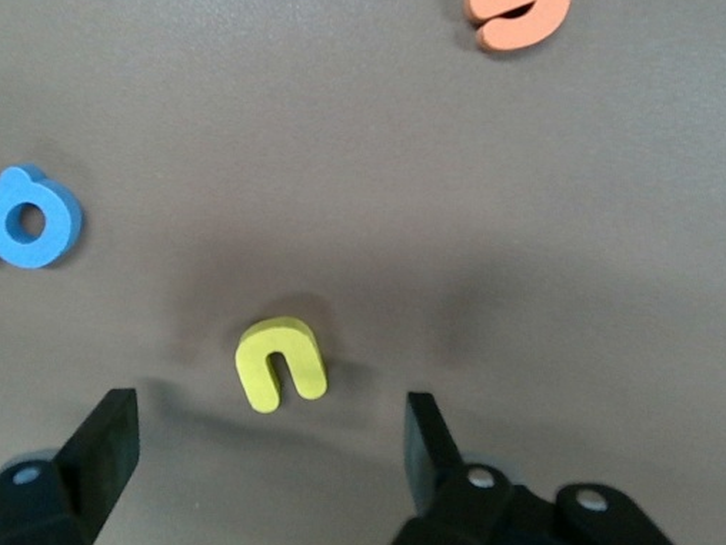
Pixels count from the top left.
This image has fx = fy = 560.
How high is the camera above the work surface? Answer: It's 15.4 centimetres up.
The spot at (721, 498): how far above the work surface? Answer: Its height is 0.0 centimetres.
